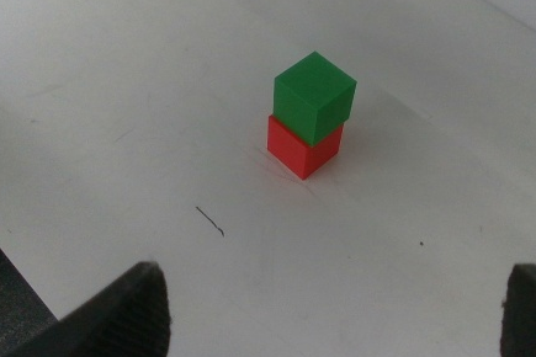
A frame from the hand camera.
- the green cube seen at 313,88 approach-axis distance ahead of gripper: 345 millimeters
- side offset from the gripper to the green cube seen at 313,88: left by 3 millimeters
